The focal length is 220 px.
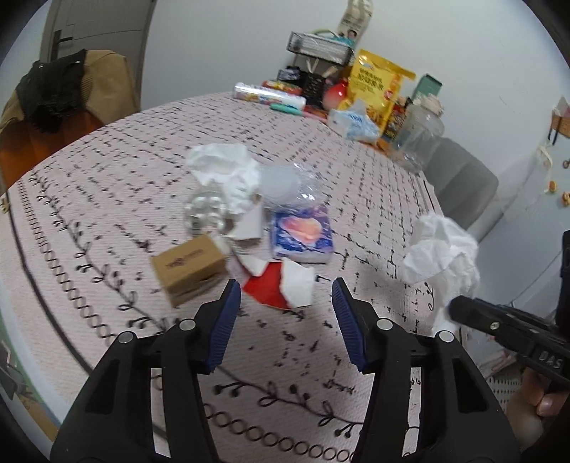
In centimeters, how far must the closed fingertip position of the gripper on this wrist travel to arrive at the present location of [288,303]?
3.2

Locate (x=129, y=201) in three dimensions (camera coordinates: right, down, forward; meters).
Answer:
(-0.160, -0.028, 0.184)

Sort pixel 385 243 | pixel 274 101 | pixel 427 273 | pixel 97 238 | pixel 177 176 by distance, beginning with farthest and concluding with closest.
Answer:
1. pixel 274 101
2. pixel 385 243
3. pixel 177 176
4. pixel 97 238
5. pixel 427 273

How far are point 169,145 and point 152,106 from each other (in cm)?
155.8

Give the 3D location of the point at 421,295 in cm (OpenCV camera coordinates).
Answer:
(16.0, 7.8, 21.1)

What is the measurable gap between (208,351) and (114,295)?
11.3 centimetres

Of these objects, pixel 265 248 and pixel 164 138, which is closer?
pixel 265 248

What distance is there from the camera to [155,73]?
1.09m

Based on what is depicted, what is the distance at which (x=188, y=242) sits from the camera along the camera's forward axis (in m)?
0.14

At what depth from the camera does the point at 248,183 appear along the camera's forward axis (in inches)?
6.99

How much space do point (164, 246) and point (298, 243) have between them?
0.12 meters

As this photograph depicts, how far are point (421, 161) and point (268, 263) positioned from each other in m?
0.55

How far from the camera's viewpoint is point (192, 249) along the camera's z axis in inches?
5.34

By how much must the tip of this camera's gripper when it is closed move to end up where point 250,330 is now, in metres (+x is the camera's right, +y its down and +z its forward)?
(-0.023, 0.037, 0.010)

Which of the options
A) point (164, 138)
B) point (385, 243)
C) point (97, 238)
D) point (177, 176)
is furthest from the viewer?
point (164, 138)

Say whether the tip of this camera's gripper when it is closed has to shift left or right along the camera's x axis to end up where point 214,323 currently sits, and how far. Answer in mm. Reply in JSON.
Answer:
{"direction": "left", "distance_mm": 28}

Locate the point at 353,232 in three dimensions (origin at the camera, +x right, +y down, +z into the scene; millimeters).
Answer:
(82, 5, 251)

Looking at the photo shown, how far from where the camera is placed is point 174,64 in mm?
1021

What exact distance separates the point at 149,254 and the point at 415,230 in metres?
0.20

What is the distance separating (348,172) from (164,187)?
29.3cm

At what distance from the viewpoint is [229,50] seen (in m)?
0.89

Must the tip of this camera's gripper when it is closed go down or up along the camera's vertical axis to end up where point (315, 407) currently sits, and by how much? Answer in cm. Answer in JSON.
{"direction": "down", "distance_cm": 8.6}

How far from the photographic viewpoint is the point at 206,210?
162mm

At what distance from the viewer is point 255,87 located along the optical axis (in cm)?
51.0

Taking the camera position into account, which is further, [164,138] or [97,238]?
[164,138]

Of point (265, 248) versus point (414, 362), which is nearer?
point (414, 362)

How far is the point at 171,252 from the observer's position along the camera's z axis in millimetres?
129
